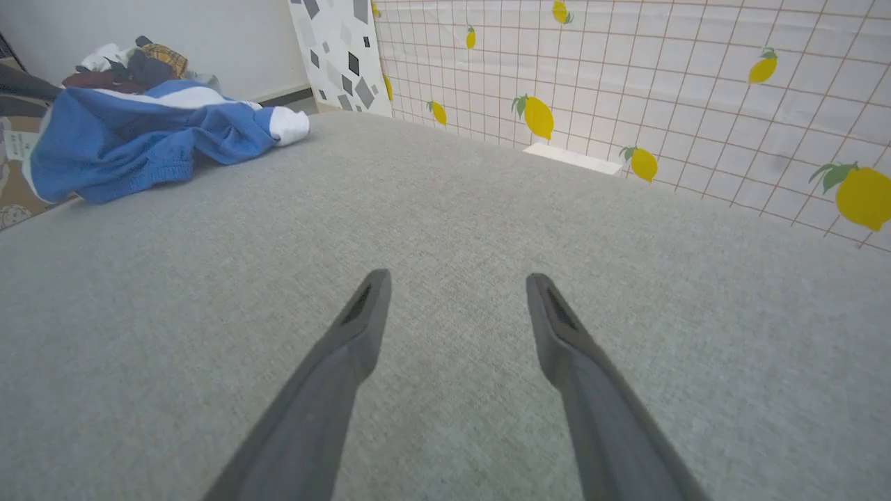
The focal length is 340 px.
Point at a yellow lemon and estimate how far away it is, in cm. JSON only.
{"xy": [539, 119], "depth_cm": 82.8}
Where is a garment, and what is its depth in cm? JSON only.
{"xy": [156, 51], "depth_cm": 104.8}
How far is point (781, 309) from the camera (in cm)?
15.1
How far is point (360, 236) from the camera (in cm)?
21.3
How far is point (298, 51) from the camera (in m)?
1.77
